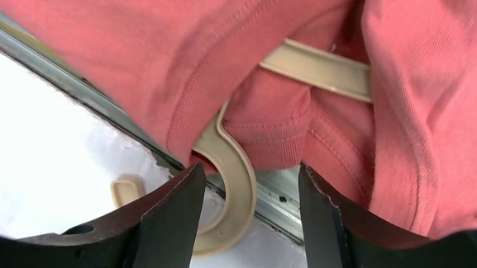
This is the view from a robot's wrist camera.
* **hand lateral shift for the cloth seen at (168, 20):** Left 37 mm
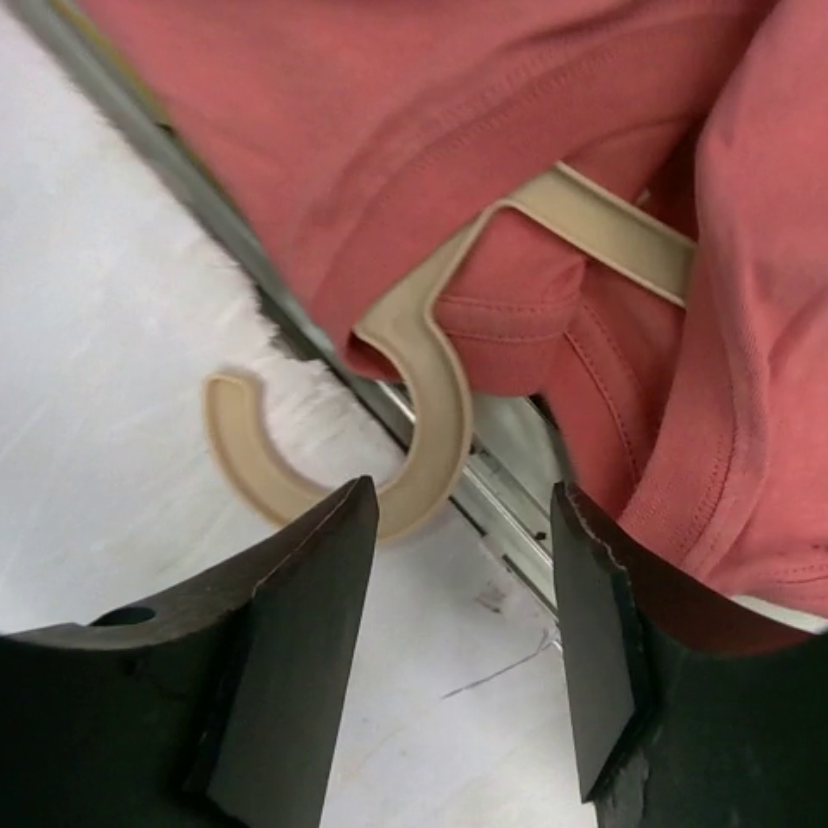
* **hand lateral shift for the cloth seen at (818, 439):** Right 87 mm
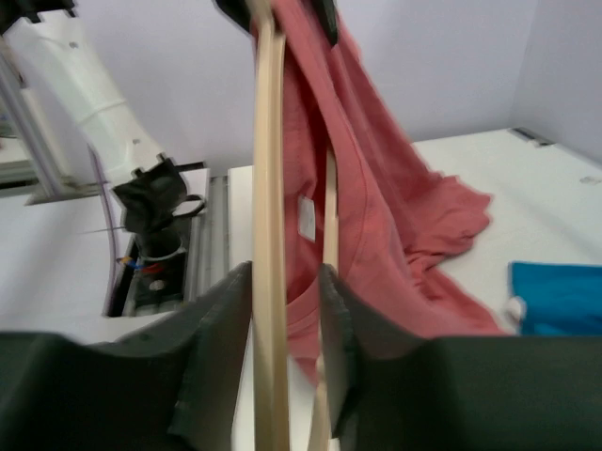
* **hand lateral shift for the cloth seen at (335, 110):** Right 25 mm
